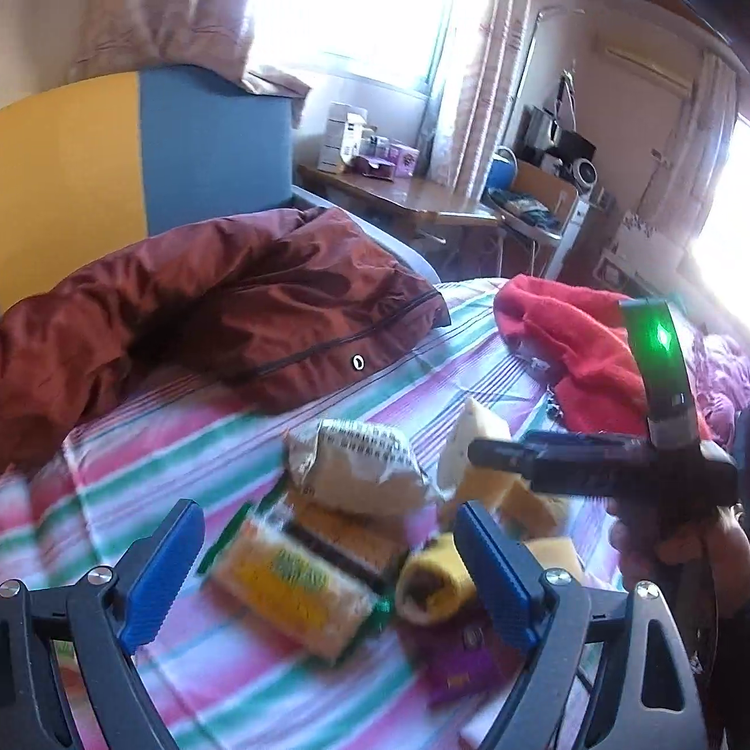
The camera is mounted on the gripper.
Query: Please report the distance between the lens and the grey-yellow-blue chair. Use a full sentence.
Result: Seen from the camera, the grey-yellow-blue chair lies at a depth of 44.7 cm.
Query: Please report the distance between the lens and the yellow-green packet. Use a full sentence.
Result: Seen from the camera, the yellow-green packet lies at a depth of 18.1 cm.
Query: Please report the distance between the lens and the yellow roll. Use a full sentence.
Result: Seen from the camera, the yellow roll lies at a depth of 17.6 cm.
Query: Please report the distance between the lens and the silver snack bag. Use a full sentence.
Result: Seen from the camera, the silver snack bag lies at a depth of 21.4 cm.
Query: open gripper how much for the silver snack bag? Use a full sentence.
Result: To fit around the silver snack bag, the fingers should spread 6.1 cm.
Query: Can you estimate how far the silver snack bag @ (x=359, y=462) is from the yellow roll @ (x=434, y=583)? Use a full sentence.
Result: Measured in 3D, the distance from the yellow roll to the silver snack bag is 8.6 cm.
